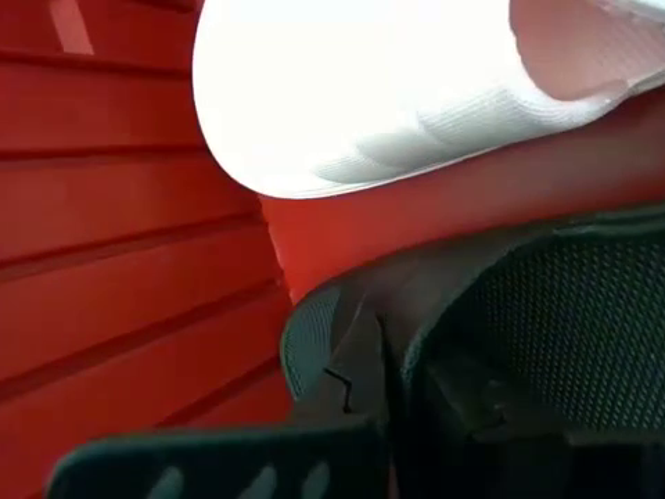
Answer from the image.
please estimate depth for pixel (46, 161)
Roughly 5.4 inches
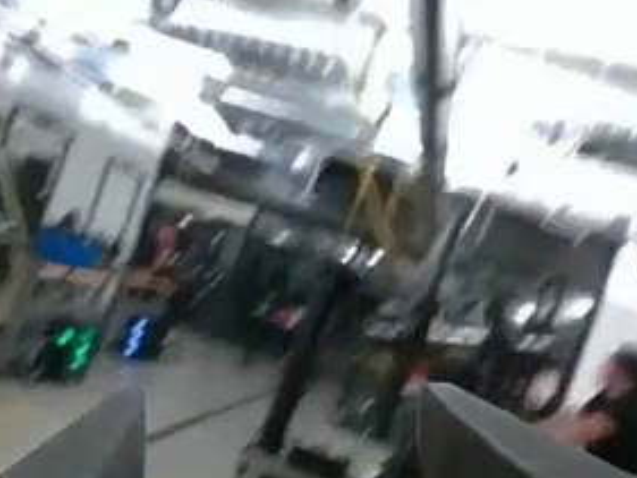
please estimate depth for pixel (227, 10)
Roughly 205.5 inches
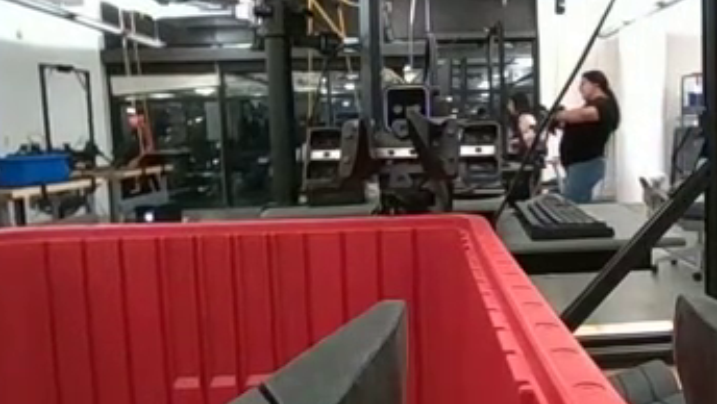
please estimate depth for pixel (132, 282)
Roughly 25.0 inches
